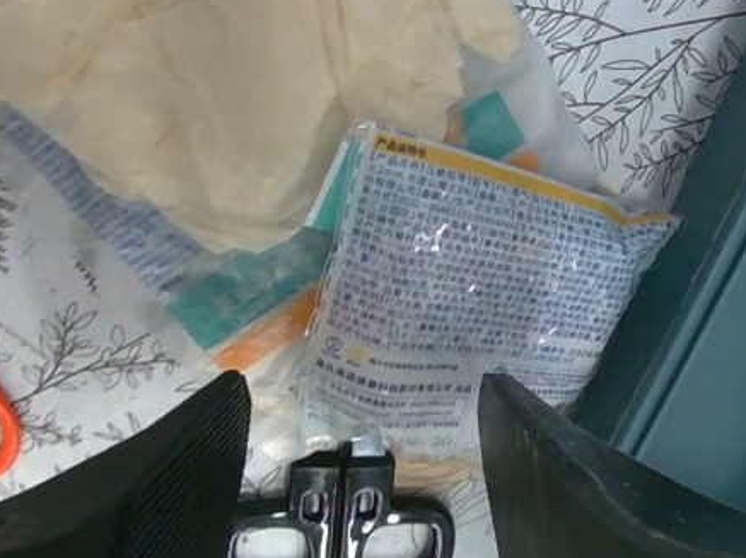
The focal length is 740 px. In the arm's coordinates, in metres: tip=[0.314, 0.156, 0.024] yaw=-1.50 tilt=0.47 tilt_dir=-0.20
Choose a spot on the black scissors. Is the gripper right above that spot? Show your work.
Black scissors: at (340, 540)
Going straight down, the gripper lands at: (363, 389)
Error right in the image: about -0.004 m
Error up in the image: about -0.056 m
Image right, in the arm's axes = (cos(yaw), sin(yaw)) = (cos(-1.50), sin(-1.50)) = (0.071, -0.997)
Image up, in the arm's axes = (-sin(yaw), cos(yaw)) = (0.997, 0.071)
Move = error right * image right + error up * image up = -0.004 * (0.071, -0.997) + (-0.056) * (0.997, 0.071) = (-0.056, 0.000) m
New position = tip + move = (0.314, 0.156) + (-0.056, 0.000) = (0.258, 0.156) m
Length of the move = sqrt((-0.056)^2 + 0.000^2) = 0.056 m
Lined up (within 0.02 m)? 0.056 >= 0.02, so no
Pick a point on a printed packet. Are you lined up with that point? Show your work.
Printed packet: at (465, 284)
Going straight down, the gripper lands at: (363, 389)
Error right in the image: about 0.021 m
Error up in the image: about 0.021 m
Image right, in the arm's axes = (cos(yaw), sin(yaw)) = (cos(-1.50), sin(-1.50)) = (0.071, -0.997)
Image up, in the arm's axes = (-sin(yaw), cos(yaw)) = (0.997, 0.071)
Move = error right * image right + error up * image up = 0.021 * (0.071, -0.997) + 0.021 * (0.997, 0.071) = (0.022, -0.019) m
New position = tip + move = (0.314, 0.156) + (0.022, -0.019) = (0.336, 0.137) m
Length of the move = sqrt(0.022^2 + (-0.019)^2) = 0.029 m
Lined up (within 0.02 m)? 0.029 >= 0.02, so no
